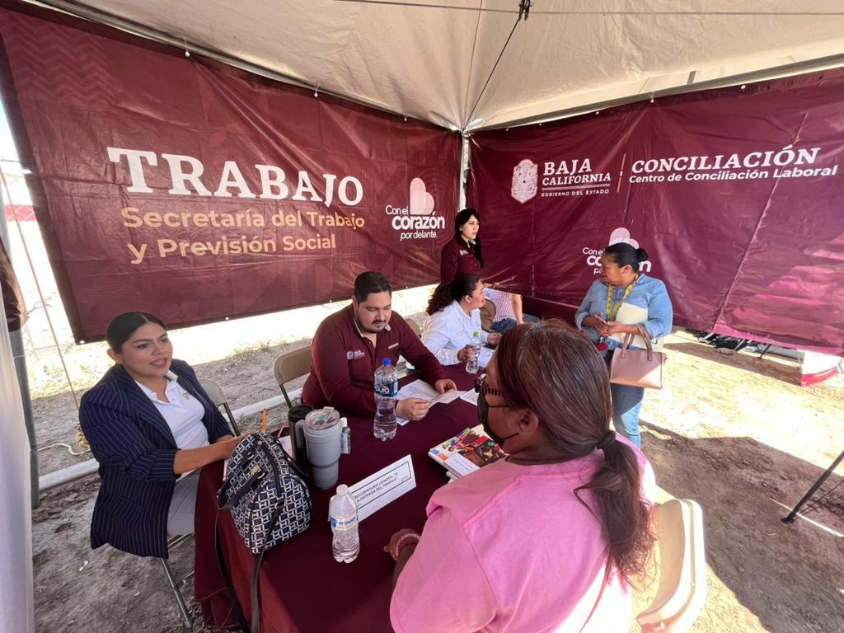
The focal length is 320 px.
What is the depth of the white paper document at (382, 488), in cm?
108.7
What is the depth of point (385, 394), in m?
1.464
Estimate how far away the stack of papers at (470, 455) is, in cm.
127.0
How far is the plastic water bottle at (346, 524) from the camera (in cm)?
88.9
